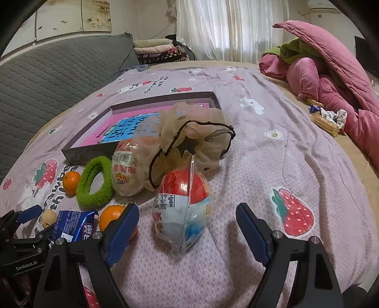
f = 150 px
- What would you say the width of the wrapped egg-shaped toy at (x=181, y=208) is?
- 5cm
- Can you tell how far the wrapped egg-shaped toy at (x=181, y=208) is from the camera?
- 10cm
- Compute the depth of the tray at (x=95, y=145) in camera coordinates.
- 19cm
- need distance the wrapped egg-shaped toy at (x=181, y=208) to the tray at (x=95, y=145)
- 18cm
